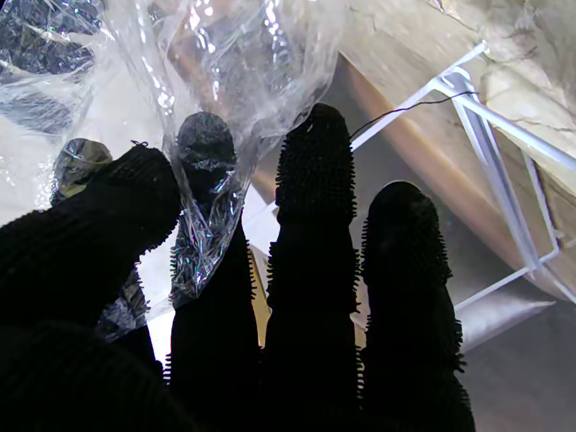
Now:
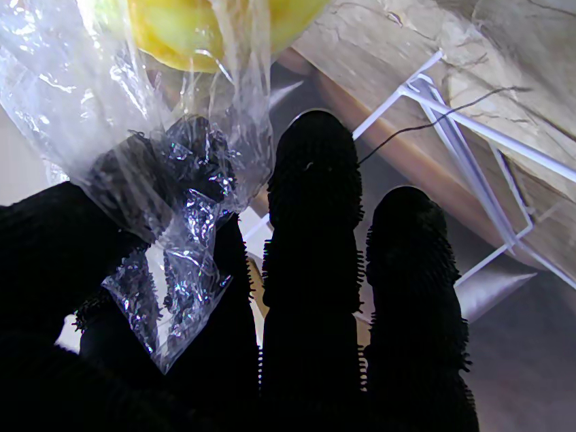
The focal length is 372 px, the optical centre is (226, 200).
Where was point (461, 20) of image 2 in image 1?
[512, 5]
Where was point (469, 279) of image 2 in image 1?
[481, 299]
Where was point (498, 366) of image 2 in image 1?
[500, 393]
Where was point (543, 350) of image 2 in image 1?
[551, 383]
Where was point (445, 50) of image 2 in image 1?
[488, 43]
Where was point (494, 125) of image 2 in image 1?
[534, 131]
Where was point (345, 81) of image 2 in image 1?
[375, 77]
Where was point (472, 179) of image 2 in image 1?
[499, 192]
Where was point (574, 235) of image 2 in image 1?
out of view
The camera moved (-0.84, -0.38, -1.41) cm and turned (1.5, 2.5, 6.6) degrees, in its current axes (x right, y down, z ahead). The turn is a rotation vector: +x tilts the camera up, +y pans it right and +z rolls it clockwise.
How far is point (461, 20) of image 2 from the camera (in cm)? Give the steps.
Match in image 1: (512, 5)
Lens distortion: small
Without the rotation = (512, 5) rotated by (-1.5, -2.5, -6.6) degrees = (461, -6)
Parallax in y = -6 - 20 = -26 px
Pixels from centre = -6 - 200 = -206 px
Depth = (focal length * move down - pixels from centre * move ahead) / parallax = (372 * (-0.38) - (-206) * (-1.41)) / (-26) = (-141.36 - 290.46) / (-26) = -431.82 / (-26) = 16.6 cm
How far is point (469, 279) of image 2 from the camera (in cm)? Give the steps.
Match in image 1: (481, 299)
Lens distortion: small
Without the rotation = (481, 299) rotated by (-1.5, -2.5, -6.6) degrees = (469, 278)
Parallax in y = 278 - 279 = -1 px, too small to triangulate
Depth: about 44.1 cm
